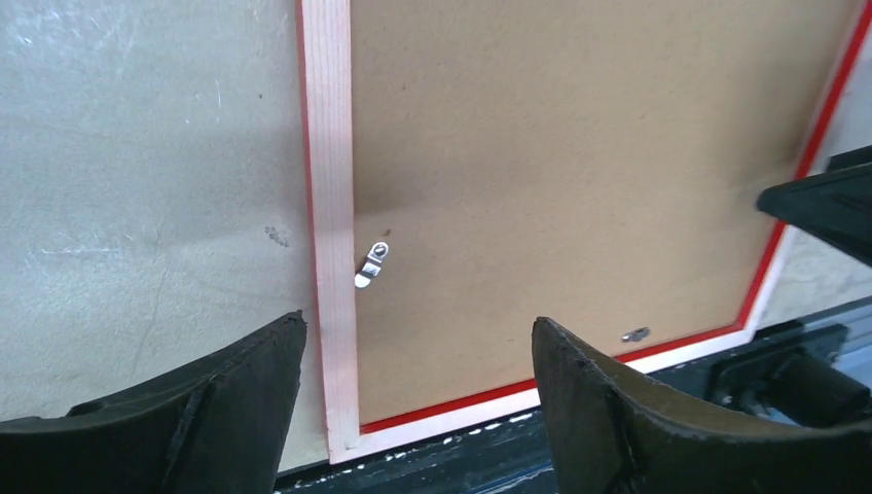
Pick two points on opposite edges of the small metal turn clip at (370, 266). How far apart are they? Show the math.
Real size ≈ 2.6 cm
Opposite edges: (358, 288), (385, 243)
Apparent size = √((385 − 358)² + (288 − 243)²) = 52 px
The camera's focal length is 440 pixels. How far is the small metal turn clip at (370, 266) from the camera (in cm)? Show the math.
Depth = focal length × real size / apparent size = 440 × 2.6 / 52 = 22.0 cm
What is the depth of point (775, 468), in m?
0.046
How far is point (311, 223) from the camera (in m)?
0.191
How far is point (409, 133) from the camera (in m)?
0.192
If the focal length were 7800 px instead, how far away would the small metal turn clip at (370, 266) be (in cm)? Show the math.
Depth = focal length × real size / apparent size = 7800 × 2.6 / 52 = 390.0 cm
